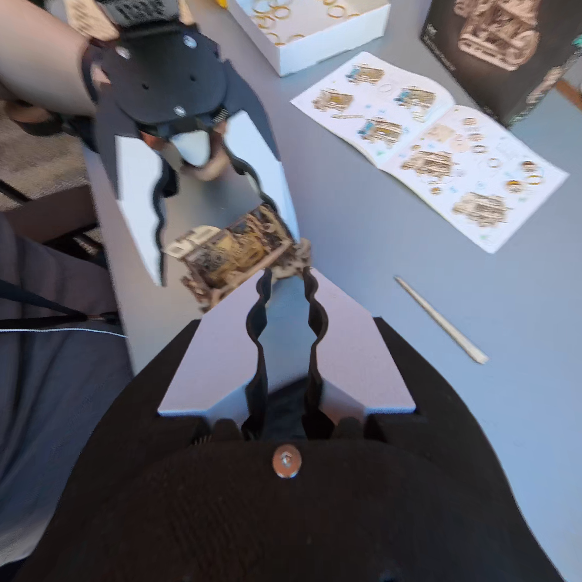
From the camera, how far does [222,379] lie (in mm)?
71

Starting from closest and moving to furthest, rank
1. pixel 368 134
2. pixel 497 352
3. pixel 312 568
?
1. pixel 312 568
2. pixel 497 352
3. pixel 368 134

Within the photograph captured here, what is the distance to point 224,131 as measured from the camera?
0.192 metres

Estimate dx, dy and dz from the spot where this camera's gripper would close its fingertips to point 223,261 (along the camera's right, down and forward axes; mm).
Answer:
(-51, -10, 38)

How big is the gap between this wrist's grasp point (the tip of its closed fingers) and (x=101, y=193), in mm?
278

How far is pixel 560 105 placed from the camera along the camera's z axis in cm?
30.3

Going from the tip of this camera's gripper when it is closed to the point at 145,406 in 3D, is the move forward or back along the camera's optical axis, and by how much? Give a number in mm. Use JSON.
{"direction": "back", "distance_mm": 89}

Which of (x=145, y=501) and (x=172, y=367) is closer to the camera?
(x=145, y=501)

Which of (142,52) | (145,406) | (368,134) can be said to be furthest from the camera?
(368,134)

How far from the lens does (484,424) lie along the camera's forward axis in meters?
0.204

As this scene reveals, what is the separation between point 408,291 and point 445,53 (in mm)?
335

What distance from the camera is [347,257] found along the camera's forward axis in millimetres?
253

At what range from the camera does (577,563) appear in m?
0.176

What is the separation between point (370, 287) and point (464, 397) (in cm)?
12.2

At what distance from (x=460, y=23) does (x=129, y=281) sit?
481 mm

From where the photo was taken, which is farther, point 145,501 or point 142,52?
point 142,52

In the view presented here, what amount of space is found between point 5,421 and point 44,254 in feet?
0.547

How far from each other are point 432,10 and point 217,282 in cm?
45.0

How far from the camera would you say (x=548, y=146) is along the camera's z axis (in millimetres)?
285

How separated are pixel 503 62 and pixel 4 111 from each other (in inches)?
89.77

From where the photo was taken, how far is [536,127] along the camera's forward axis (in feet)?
0.964

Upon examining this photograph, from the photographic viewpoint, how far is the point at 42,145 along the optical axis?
1307 mm

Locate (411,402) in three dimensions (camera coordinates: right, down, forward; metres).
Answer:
(0.032, 0.030, 0.065)

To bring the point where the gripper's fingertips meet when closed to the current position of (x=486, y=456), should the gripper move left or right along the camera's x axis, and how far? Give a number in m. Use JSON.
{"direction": "right", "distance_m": 0.045}

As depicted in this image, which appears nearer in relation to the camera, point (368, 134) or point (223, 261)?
point (223, 261)

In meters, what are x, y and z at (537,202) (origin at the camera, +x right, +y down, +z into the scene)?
(0.266, -0.095, 0.264)

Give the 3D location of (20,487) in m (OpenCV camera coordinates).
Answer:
(-0.235, 0.170, 0.212)
